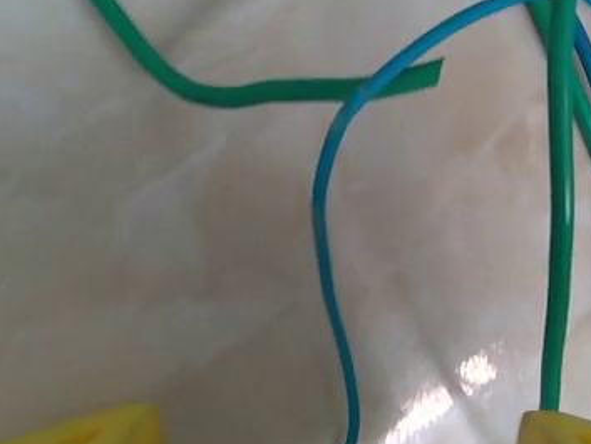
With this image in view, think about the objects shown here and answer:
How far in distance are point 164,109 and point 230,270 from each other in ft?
0.088

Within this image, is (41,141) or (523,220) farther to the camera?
(523,220)

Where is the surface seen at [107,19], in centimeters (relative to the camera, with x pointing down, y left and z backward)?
(-3.0, 2.7, -9.7)

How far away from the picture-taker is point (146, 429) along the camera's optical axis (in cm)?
8.9

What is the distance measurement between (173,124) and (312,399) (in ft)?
0.164

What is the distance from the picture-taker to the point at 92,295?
10.0 centimetres

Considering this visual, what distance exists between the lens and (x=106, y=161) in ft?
0.325

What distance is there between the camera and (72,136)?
0.098 m

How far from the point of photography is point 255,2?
0.104 meters

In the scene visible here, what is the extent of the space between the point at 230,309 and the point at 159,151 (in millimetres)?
27

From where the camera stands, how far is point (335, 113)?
10.8cm

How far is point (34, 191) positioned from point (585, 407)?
107 millimetres

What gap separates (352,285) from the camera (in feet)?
0.365

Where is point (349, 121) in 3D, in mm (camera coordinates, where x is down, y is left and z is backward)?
(-16, -9, -105)

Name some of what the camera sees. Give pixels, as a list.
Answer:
- green cable [556,211]

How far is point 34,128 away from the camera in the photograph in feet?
0.315

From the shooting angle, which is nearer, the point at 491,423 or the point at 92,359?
the point at 92,359
